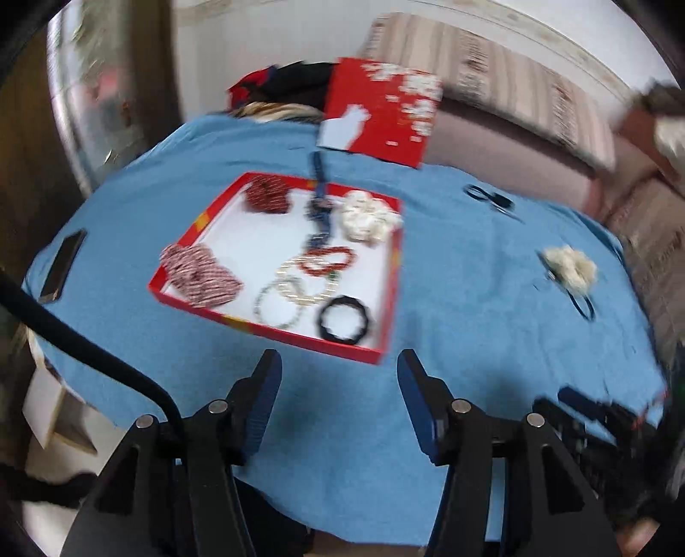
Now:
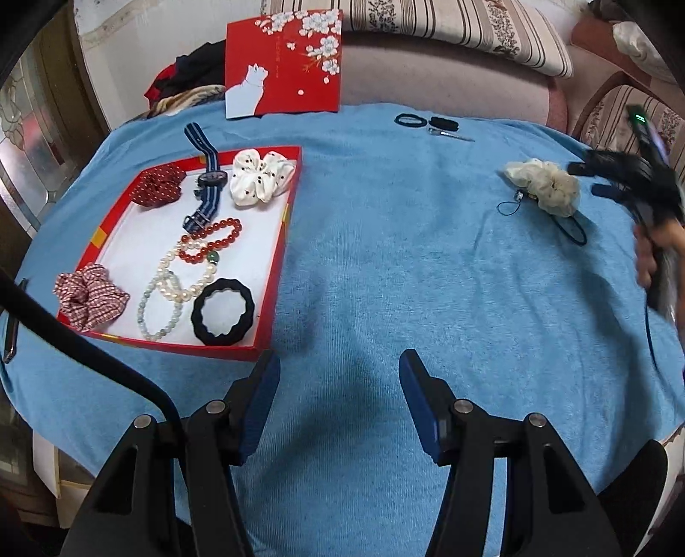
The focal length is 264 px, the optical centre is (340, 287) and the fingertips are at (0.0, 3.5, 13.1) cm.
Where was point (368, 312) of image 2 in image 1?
[445, 344]
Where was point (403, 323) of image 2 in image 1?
[467, 357]
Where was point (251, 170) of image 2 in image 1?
[363, 210]
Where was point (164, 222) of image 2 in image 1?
[272, 229]
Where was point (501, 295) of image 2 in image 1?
[530, 350]
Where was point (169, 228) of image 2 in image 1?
[282, 237]
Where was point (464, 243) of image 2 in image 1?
[510, 307]
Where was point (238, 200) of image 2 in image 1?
[353, 234]
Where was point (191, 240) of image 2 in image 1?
[309, 255]
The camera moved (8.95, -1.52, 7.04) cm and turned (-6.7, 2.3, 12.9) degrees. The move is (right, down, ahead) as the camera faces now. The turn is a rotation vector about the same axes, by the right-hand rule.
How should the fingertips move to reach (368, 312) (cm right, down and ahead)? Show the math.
In image 1: (445, 344)
Lens distortion: too large to triangulate
Depth ≈ 19.9 cm
Right of the camera = (x - centre x) * depth / focal length = (368 - 340) * 19.9 / 264 = 2.1 cm
Down from the camera = (y - centre y) * depth / focal length = (312 - 287) * 19.9 / 264 = 1.9 cm
Offset = (right, down, depth) - fingertips = (2.1, 1.9, 19.9) - (0.0, 3.5, 13.1) = (2.1, -1.6, 6.8) cm
Is that point where the fingertips would close? no
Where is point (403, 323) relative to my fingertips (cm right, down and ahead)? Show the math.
In image 1: (467, 357)
Lens distortion: too large to triangulate
Depth ≈ 19.3 cm
Right of the camera = (x - centre x) * depth / focal length = (403 - 340) * 19.3 / 264 = 4.6 cm
Down from the camera = (y - centre y) * depth / focal length = (323 - 287) * 19.3 / 264 = 2.6 cm
Offset = (right, down, depth) - fingertips = (4.6, 2.6, 19.3) - (0.0, 3.5, 13.1) = (4.6, -0.9, 6.2) cm
Is that point where the fingertips would close? no
